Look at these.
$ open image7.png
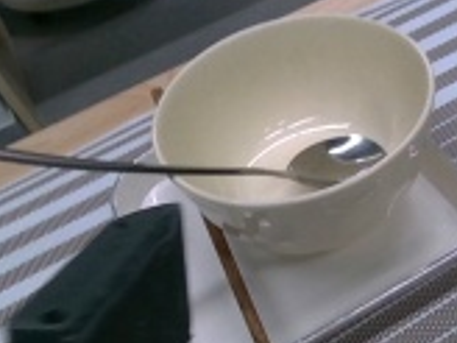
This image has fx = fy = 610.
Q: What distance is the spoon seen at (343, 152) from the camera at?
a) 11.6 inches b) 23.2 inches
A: a)
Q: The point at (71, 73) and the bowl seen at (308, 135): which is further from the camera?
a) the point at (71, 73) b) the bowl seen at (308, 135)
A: a)
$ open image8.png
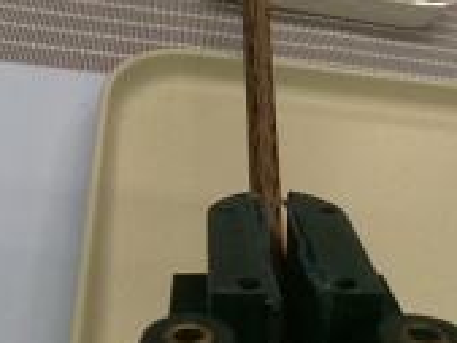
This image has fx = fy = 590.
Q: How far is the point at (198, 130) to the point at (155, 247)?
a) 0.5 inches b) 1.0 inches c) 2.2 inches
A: c)
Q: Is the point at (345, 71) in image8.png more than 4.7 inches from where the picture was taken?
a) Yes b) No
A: a)
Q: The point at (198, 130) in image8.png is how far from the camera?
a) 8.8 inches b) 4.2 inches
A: a)
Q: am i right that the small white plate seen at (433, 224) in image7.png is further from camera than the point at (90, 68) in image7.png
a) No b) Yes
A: a)
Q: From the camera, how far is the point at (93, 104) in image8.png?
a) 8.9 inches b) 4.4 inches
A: a)
